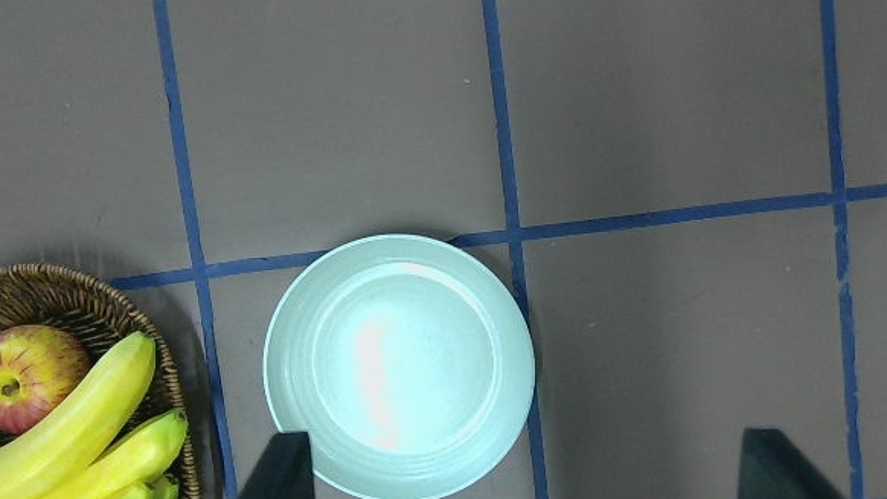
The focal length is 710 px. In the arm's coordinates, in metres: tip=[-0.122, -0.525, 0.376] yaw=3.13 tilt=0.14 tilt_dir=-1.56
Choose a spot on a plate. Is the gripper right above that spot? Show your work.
Plate: pixel (398, 354)
Spot straight below the gripper: (504, 292)
Offset right in the picture ≈ -0.078 m
Offset up in the picture ≈ -0.047 m
Picture right, in the arm's axes = (cos(yaw), sin(yaw)) = (cos(3.13), sin(3.13)) = (-1.000, 0.012)
Picture up, in the arm's axes = (-sin(yaw), cos(yaw)) = (-0.012, -1.000)
Move = offset right · picture right + offset up · picture up = -0.078 · (-1.000, 0.012) + (-0.047) · (-0.012, -1.000) = (0.079, 0.046) m
New position = tip + move = (-0.122, -0.525) + (0.079, 0.046) = (-0.043, -0.479) m
Length of the move = √(0.079² + 0.046²) = 0.091 m
Lined up (within 0.02 m)? 0.091 ≥ 0.02, so no
